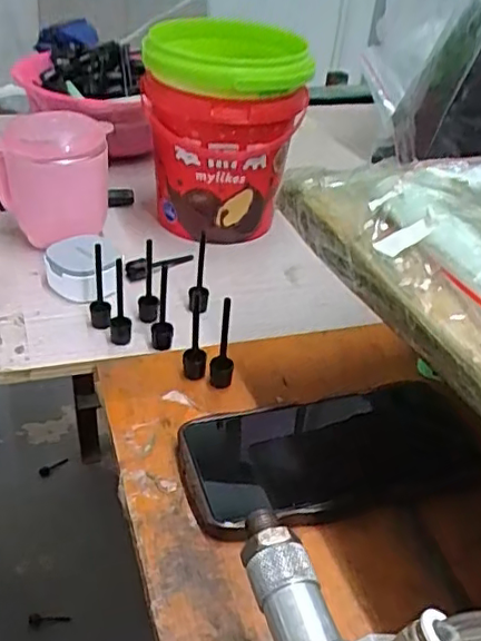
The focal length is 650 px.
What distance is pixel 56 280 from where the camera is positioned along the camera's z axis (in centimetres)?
48.4

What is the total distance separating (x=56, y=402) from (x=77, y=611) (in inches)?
18.36

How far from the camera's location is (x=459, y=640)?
0.18 metres

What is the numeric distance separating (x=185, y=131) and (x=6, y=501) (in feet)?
3.03

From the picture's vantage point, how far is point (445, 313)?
0.857ft

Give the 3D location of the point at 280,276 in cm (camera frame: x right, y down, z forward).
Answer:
(3.2, -3.6, 53.7)

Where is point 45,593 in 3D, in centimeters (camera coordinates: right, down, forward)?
(-32.3, 45.1, 104.2)

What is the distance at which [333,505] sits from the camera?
0.34 meters

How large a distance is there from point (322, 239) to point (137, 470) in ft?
0.52

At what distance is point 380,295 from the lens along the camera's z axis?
0.940 feet

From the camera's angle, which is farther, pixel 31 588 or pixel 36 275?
pixel 31 588

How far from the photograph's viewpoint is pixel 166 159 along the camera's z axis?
546 mm

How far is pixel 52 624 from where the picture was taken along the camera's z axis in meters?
1.00

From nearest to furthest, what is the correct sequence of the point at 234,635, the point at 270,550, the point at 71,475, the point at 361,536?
the point at 270,550 → the point at 234,635 → the point at 361,536 → the point at 71,475

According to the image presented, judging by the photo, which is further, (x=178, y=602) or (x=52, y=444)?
(x=52, y=444)

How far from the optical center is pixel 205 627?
0.28m

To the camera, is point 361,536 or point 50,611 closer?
point 361,536

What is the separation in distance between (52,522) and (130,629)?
266 millimetres

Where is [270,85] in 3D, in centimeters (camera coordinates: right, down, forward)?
(2.2, -17.6, 49.9)

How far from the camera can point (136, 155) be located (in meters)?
0.69

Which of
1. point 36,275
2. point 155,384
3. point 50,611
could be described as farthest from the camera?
point 50,611

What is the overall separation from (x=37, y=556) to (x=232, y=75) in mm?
916

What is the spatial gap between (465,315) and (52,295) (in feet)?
1.08
